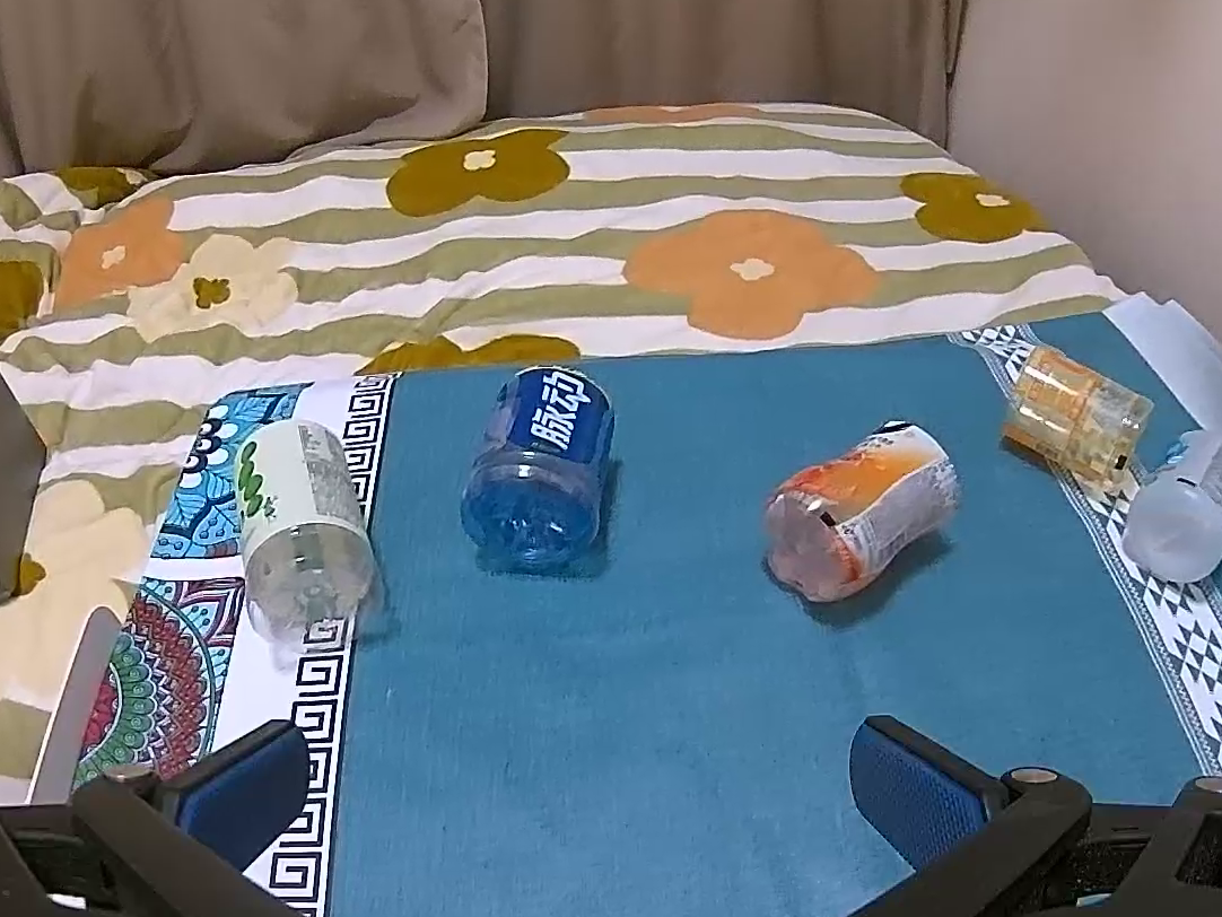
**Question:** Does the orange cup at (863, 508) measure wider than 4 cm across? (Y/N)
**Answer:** Y

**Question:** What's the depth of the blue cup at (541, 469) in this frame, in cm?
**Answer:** approx. 37.2 cm

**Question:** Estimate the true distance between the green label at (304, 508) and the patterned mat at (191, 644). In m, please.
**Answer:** approx. 0.099 m

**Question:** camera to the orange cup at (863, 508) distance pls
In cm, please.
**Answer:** approx. 34.6 cm

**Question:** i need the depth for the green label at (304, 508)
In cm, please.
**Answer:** approx. 36.1 cm

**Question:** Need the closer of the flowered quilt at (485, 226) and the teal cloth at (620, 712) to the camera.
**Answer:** the teal cloth

